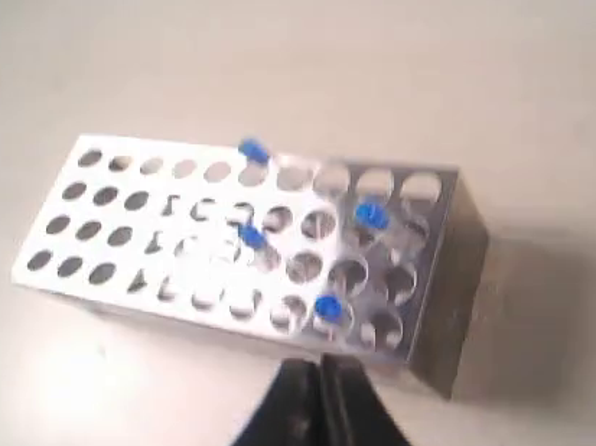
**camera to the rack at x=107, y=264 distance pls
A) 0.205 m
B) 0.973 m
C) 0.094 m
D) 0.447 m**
D) 0.447 m

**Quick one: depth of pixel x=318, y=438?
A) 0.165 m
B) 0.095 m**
B) 0.095 m

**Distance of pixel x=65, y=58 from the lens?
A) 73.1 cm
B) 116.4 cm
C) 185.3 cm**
A) 73.1 cm

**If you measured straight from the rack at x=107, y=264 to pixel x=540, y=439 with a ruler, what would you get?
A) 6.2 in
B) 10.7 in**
B) 10.7 in

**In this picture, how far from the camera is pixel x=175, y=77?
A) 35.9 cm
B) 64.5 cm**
B) 64.5 cm

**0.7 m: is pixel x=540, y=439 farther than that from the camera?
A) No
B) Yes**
A) No

